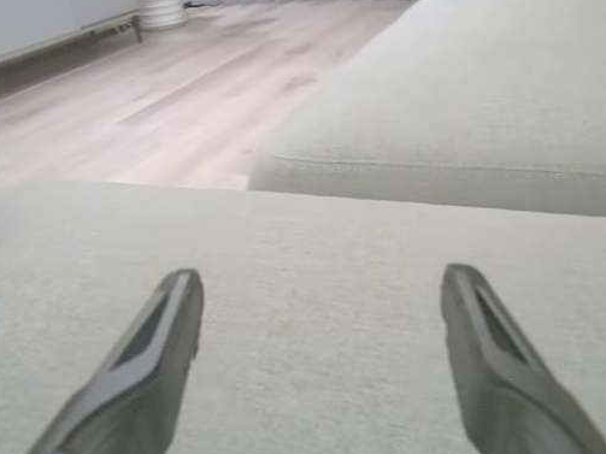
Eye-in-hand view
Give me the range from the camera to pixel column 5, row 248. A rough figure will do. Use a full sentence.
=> The distance between the lens and pixel column 5, row 248 is 0.46 m.
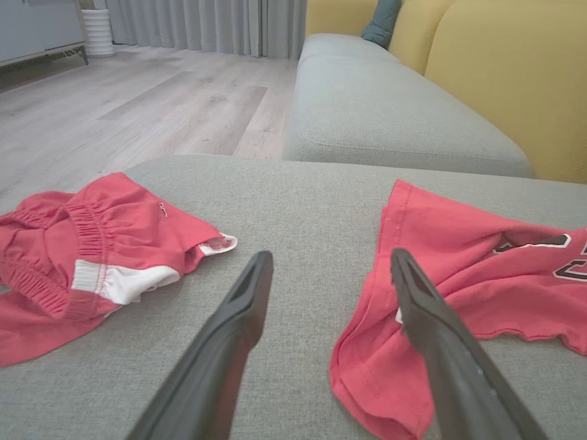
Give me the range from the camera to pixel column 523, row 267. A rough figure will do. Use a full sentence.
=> The distance between the lens and pixel column 523, row 267 is 0.22 m.
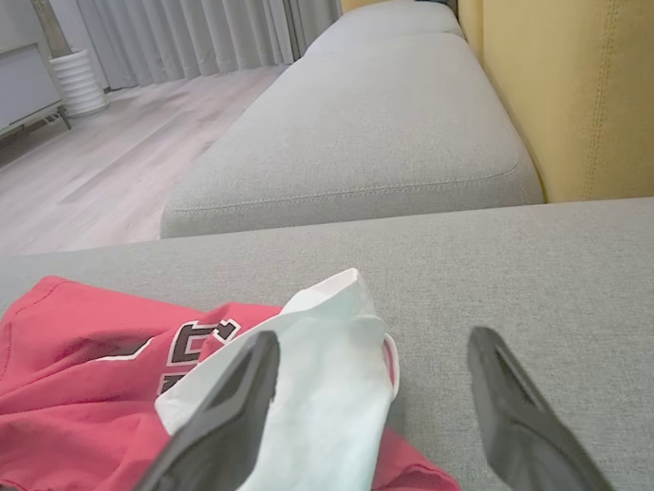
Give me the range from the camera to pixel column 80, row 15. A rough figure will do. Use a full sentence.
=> The distance between the lens and pixel column 80, row 15 is 3.87 m.
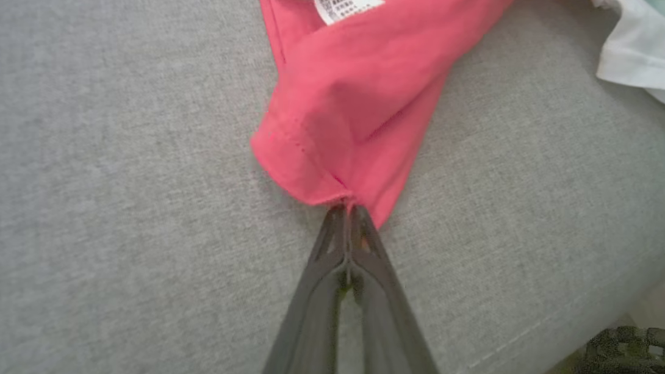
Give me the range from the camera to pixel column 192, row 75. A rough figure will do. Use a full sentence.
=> The distance between the lens and pixel column 192, row 75 is 0.11 m.
